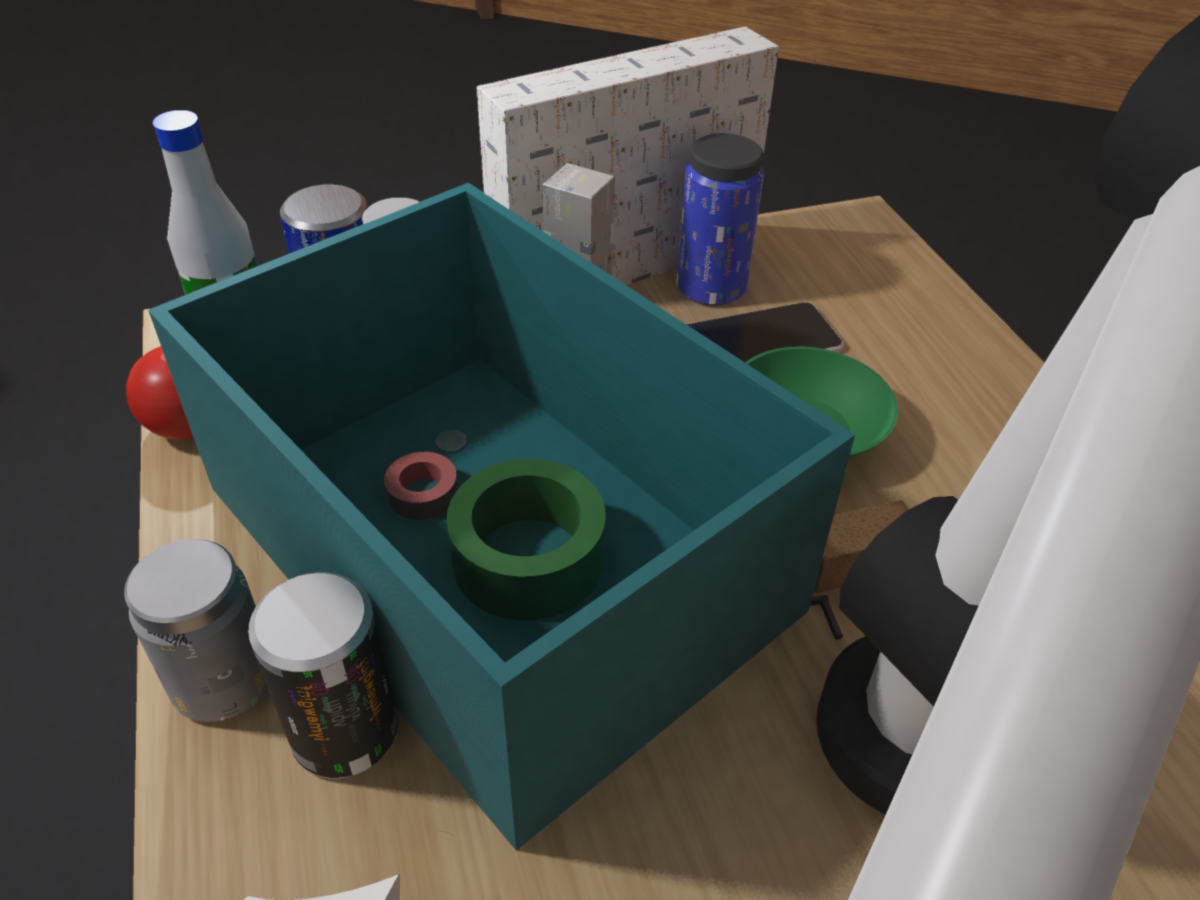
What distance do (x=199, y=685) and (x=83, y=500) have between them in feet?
3.754

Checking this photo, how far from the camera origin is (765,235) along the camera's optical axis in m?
1.058

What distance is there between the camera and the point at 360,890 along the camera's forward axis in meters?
0.382

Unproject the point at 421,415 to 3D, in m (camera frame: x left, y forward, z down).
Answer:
(0.149, 0.842, -0.029)

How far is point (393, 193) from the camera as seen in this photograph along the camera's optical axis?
2.282 m

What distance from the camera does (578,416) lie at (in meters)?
0.809

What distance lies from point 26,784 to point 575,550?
0.961 metres

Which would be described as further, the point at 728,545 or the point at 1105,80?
the point at 1105,80

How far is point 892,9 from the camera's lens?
267.3cm

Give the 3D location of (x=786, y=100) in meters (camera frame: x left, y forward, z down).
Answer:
(-0.492, 2.661, -0.923)

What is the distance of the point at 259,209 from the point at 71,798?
1380 millimetres

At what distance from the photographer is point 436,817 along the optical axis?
0.594m

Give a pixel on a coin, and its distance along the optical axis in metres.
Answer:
(451, 441), 0.817 metres

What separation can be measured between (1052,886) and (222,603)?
0.449m

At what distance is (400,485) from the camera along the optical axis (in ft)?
2.485

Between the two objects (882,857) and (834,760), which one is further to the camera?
(834,760)

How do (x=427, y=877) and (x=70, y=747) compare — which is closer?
(x=427, y=877)

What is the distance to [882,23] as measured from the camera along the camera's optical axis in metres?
2.704
